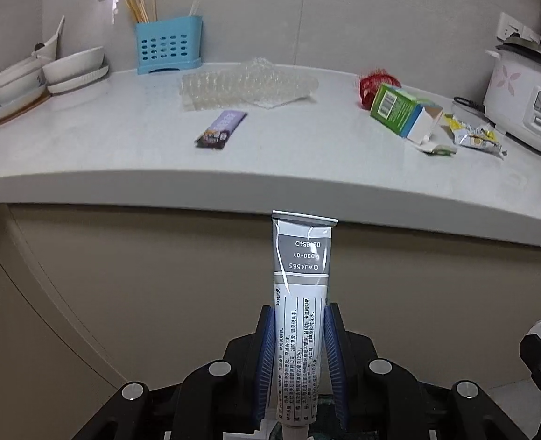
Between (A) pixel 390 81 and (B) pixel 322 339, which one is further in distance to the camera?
(A) pixel 390 81

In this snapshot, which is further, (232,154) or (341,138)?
(341,138)

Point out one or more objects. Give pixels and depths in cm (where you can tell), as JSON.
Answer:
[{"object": "rice cooker", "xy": [534, 99]}, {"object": "red mesh scrap", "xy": [376, 83]}, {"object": "grey-and-white ointment tube", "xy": [301, 314], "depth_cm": 12.0}, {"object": "crinkled yellow-and-silver packet", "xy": [476, 135], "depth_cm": 31.6}, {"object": "dark purple snack wrapper", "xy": [220, 128], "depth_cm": 27.1}, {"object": "opened green-and-white box", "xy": [399, 111], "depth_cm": 30.4}]

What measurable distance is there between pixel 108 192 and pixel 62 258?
0.192 m

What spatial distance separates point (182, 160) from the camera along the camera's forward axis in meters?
0.228

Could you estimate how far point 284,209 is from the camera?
0.234 m

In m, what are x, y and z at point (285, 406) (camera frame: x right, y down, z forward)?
(0.005, 0.080, 0.105)

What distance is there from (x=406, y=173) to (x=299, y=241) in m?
0.161

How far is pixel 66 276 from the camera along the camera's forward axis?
14.06 inches

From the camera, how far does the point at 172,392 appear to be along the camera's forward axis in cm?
7.1

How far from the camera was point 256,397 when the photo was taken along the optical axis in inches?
2.65

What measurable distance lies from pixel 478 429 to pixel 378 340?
409 mm

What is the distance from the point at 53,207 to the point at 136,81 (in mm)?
379

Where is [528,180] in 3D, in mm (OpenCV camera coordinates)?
(355, -67, 278)

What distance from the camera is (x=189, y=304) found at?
366 millimetres

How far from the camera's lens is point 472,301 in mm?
327

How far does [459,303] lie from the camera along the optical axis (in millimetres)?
331

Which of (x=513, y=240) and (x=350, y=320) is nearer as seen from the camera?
(x=513, y=240)
